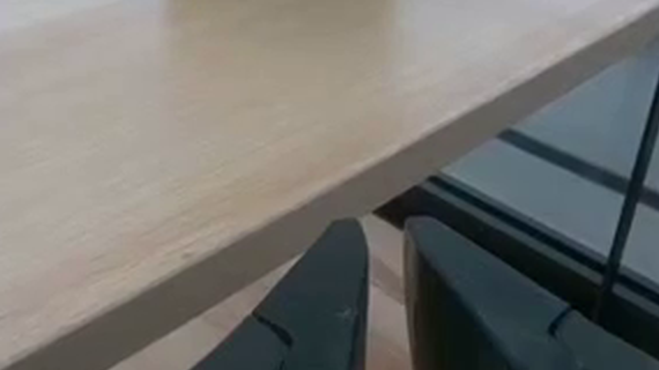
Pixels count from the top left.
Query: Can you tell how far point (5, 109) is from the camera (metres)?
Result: 0.157 m.
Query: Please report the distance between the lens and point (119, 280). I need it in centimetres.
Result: 11.6 cm.
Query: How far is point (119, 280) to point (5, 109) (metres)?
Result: 0.063 m.
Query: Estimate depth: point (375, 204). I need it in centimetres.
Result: 15.1 cm.
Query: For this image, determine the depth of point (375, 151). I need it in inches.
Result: 5.9 in.
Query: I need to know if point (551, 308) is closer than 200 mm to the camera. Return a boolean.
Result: True
